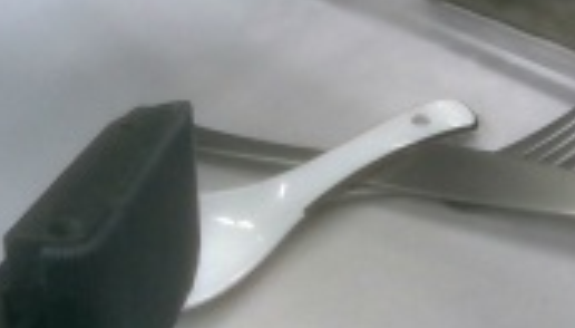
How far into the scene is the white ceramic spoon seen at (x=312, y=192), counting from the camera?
Close to 24.0 centimeters.
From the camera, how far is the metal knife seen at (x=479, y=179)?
Looks like 22.4 centimeters.
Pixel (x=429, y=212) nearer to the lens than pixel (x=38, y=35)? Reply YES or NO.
YES.
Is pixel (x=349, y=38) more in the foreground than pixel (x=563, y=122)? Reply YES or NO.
NO.
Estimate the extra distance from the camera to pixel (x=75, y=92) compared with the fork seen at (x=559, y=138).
Roughly 11.1 centimeters.
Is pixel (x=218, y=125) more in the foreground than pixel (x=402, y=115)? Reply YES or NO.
NO.
